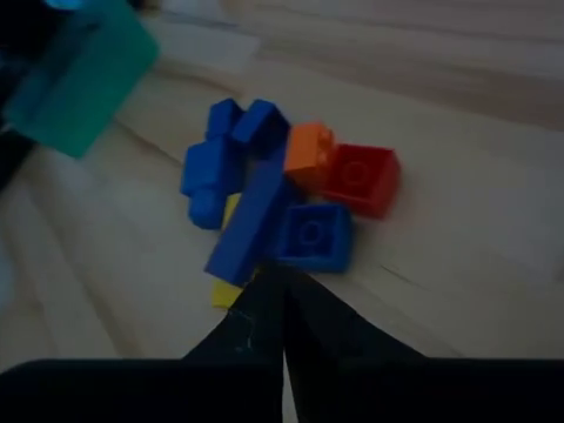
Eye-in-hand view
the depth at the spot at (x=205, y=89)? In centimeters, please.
35.4 centimeters
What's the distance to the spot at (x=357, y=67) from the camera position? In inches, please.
10.6 inches
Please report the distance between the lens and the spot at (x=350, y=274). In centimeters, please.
20.6 centimeters
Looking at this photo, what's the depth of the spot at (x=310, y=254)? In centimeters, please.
20.2 centimeters
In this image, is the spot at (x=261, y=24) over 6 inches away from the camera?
Yep
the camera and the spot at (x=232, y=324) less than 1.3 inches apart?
Nope
